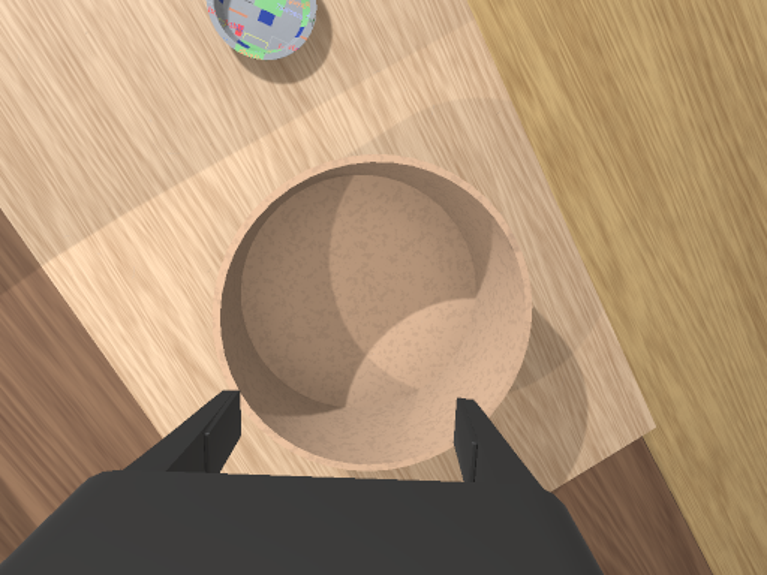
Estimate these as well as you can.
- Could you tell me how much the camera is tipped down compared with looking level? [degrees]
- 78 degrees
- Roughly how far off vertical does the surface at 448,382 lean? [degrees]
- 0 degrees
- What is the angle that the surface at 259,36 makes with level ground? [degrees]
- 0 degrees
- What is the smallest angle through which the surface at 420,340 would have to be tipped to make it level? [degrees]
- 0 degrees
